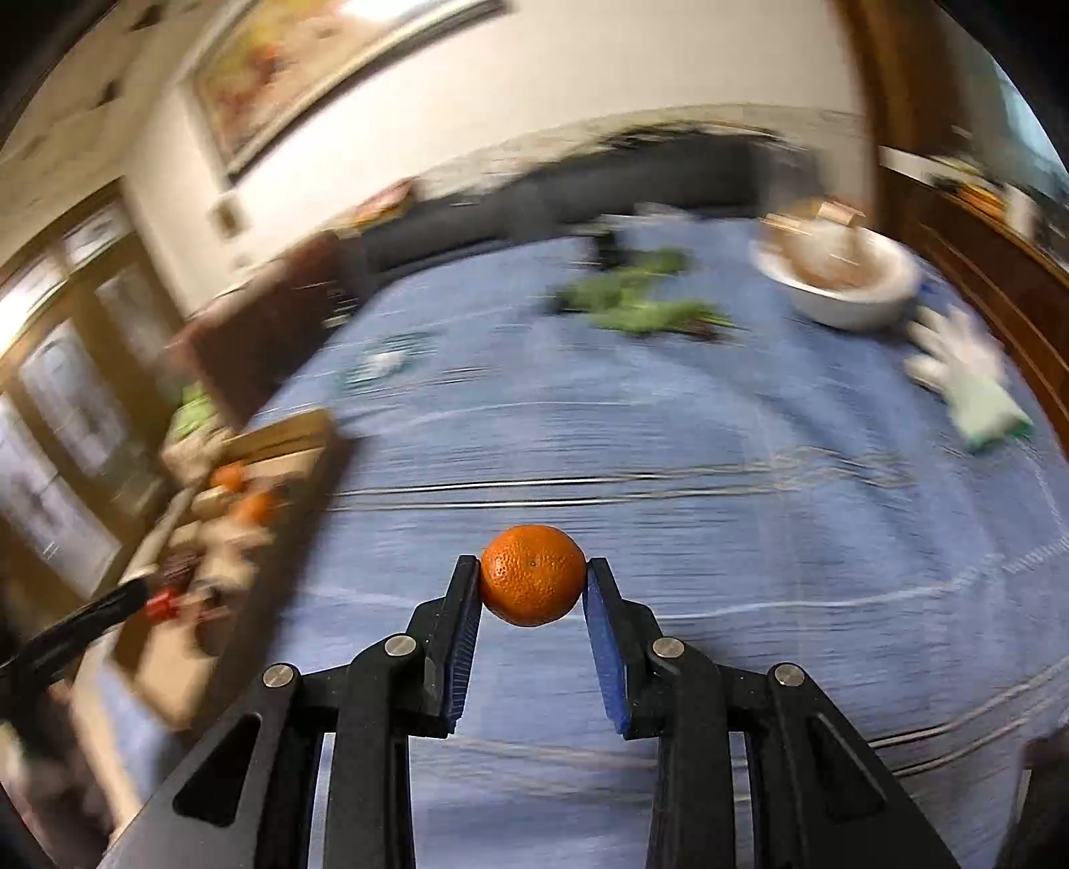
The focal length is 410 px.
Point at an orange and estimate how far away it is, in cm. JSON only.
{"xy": [532, 577], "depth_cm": 10.8}
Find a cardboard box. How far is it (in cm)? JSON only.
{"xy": [213, 686], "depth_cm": 16.9}
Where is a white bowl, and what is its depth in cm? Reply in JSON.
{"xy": [840, 306], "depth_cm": 23.6}
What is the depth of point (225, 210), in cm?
169.9
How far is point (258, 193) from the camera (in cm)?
158.8
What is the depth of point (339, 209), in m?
1.609
